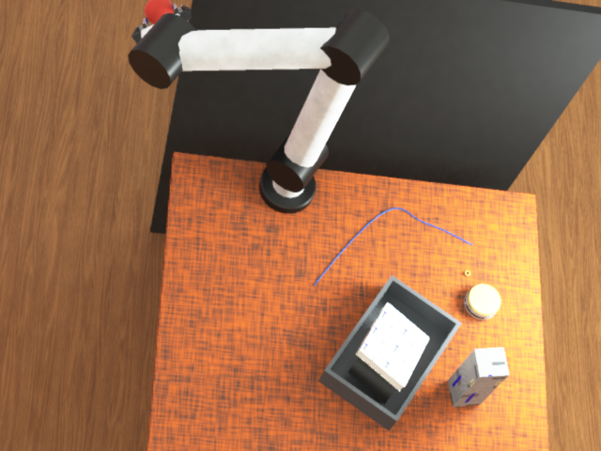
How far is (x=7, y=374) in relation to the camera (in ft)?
12.073

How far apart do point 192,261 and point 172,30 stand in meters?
0.676

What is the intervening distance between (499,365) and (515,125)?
716 mm

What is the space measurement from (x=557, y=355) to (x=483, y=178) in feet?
2.456

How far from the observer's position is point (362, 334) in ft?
10.160

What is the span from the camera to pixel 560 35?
9.705ft

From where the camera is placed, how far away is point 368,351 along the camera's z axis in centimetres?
294.0

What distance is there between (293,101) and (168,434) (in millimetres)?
892

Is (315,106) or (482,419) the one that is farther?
(482,419)

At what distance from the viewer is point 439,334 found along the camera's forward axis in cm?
313.4

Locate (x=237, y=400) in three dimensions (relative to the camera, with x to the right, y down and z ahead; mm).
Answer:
(-145, 400, 2972)

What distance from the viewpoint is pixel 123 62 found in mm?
4193

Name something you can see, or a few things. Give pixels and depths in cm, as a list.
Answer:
- book (392, 346): 299.6 cm

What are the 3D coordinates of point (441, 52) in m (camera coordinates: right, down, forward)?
(0.329, -0.404, 3.034)

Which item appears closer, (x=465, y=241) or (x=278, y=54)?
(x=278, y=54)

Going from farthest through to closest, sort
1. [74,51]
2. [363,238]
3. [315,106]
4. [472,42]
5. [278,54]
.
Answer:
1. [74,51]
2. [363,238]
3. [472,42]
4. [315,106]
5. [278,54]

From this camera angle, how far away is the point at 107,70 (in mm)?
4169

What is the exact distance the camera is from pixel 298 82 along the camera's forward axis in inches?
124.82
